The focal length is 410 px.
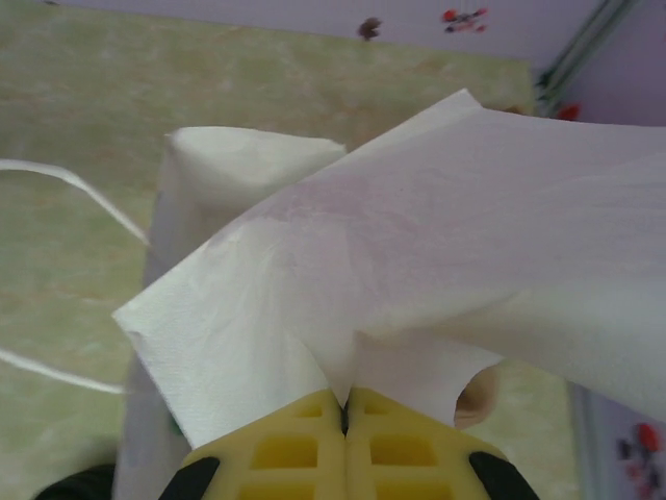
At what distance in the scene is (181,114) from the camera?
0.563 meters

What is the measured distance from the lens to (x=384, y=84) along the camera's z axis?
1.996ft

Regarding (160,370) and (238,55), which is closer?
(160,370)

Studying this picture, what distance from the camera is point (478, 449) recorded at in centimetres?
6.3

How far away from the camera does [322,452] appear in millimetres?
65

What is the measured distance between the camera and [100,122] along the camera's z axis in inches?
21.57

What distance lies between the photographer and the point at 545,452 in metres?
0.452

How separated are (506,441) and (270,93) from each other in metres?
0.545

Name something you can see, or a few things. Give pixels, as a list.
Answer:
- white napkin [416,260]

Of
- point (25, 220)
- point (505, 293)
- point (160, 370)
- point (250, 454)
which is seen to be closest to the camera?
point (250, 454)

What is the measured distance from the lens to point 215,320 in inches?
6.72

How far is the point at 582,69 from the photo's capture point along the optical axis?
1.999 feet

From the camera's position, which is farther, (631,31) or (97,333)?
(631,31)

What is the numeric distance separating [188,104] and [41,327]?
0.339 metres

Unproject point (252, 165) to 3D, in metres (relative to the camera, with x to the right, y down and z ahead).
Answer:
(-0.056, -0.057, 0.270)

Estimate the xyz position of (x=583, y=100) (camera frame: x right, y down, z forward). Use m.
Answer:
(0.375, -0.227, 0.608)

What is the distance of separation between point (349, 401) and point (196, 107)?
57.4cm

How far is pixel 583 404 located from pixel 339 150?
0.458 metres
